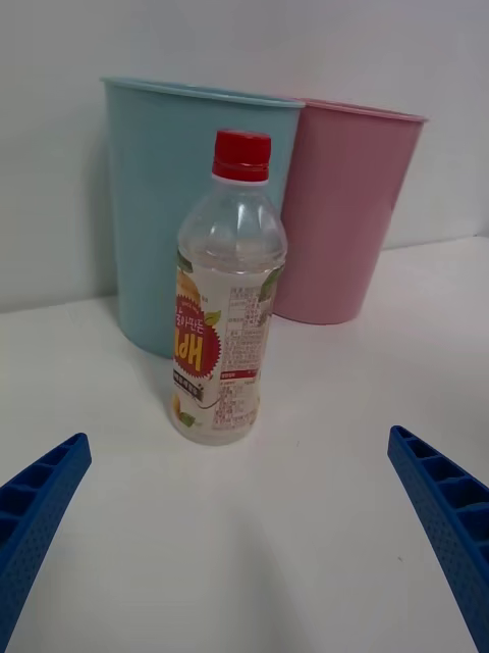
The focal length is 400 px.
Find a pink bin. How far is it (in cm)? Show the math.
Position in the image: (346, 204)
Edge pixels: (324, 324), (363, 108)
Apparent size = sqrt((363 - 324)**2 + (324 - 108)**2) = 219 px
Real size ~ 22.6 cm
Distance = focal length * real size / apparent size = 400 * 22.6 / 219 = 41.3 cm
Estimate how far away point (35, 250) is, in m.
0.404
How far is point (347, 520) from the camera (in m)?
0.250
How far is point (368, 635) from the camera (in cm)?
19.6
